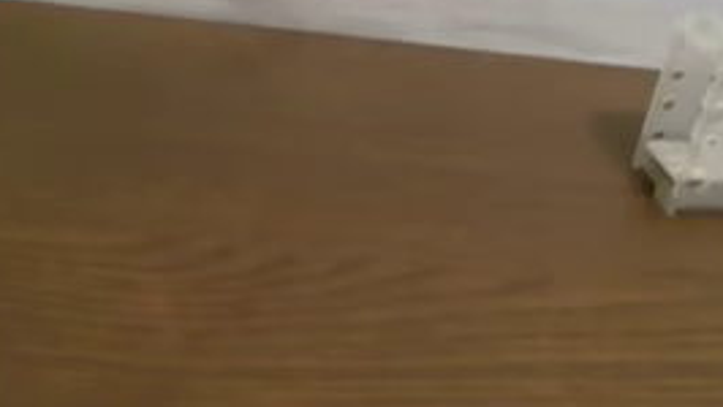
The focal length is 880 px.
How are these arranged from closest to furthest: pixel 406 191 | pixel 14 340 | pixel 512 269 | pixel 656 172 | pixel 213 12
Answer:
pixel 14 340 < pixel 512 269 < pixel 406 191 < pixel 656 172 < pixel 213 12

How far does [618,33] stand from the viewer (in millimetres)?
626

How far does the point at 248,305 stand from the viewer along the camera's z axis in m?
0.378

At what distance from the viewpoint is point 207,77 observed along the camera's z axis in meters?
0.544

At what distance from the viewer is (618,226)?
46.3cm

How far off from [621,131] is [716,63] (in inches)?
4.34

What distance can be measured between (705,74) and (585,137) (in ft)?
0.307

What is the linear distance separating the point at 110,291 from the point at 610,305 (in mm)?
222

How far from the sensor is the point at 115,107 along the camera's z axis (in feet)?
1.643

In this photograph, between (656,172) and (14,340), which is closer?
(14,340)

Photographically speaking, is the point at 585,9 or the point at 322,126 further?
the point at 585,9

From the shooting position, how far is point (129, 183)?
0.439 metres

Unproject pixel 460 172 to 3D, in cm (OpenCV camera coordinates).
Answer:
(5.3, -1.8, 48.8)

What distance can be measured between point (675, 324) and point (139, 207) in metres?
0.252

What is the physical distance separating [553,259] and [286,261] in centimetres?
12.9

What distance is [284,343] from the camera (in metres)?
0.362

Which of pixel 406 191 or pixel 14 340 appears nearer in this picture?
pixel 14 340

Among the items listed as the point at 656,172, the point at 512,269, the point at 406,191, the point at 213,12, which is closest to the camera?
the point at 512,269

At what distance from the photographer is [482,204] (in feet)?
1.523

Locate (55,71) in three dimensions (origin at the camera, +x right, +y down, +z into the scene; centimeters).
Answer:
(-18.9, -8.2, 52.7)

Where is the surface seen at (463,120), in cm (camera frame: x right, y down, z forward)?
(6.1, -5.1, 54.0)

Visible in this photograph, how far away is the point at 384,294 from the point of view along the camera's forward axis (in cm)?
39.5

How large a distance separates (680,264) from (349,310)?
0.172m
